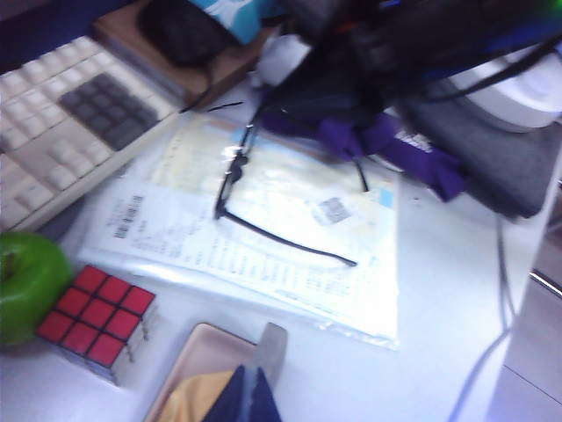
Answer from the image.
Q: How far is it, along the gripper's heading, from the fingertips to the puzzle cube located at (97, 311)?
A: 14.5 cm
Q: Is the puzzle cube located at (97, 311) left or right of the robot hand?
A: left
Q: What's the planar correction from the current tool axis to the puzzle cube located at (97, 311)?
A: 12.5 cm to the left; 11.7 cm down
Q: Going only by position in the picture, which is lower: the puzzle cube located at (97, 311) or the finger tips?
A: the finger tips
